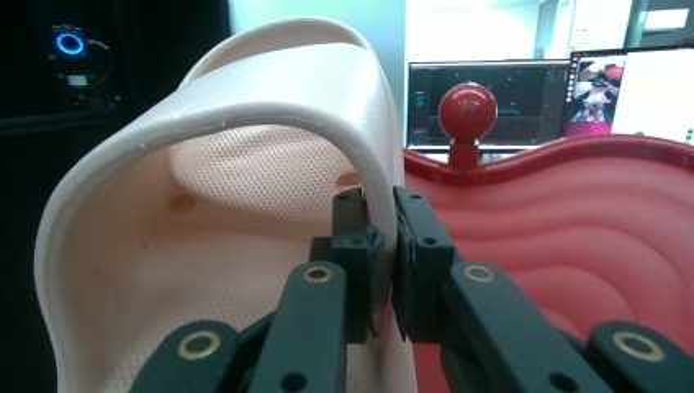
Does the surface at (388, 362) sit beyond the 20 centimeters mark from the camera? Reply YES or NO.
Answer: NO
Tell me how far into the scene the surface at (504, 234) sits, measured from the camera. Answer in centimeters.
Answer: Roughly 18.6 centimeters.
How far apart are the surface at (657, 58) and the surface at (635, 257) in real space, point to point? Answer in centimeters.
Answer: My estimate is 165.5 centimeters.
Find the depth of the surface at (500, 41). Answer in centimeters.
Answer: 303.4 centimeters, roughly.
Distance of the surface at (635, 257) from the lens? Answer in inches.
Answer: 6.4 inches, roughly.
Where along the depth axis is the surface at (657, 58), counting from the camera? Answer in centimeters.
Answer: 133.2 centimeters, roughly.
